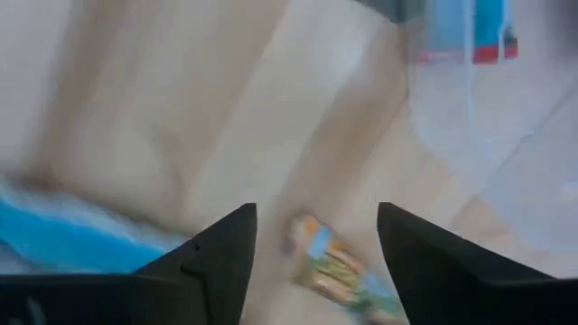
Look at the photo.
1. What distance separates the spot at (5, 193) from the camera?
around 15.7 cm
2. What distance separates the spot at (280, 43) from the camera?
around 15.0 cm
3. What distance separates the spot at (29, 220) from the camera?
around 15.4 cm
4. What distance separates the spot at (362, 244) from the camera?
around 19.5 cm
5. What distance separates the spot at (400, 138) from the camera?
around 17.1 cm
